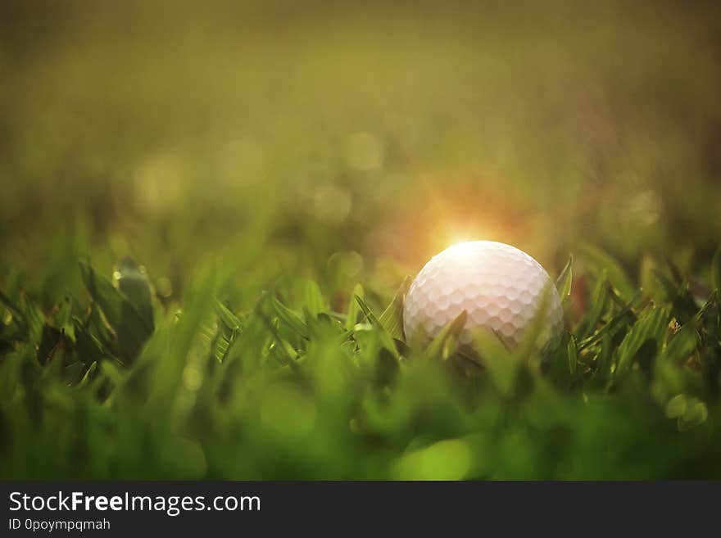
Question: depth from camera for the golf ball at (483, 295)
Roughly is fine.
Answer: 12 in.

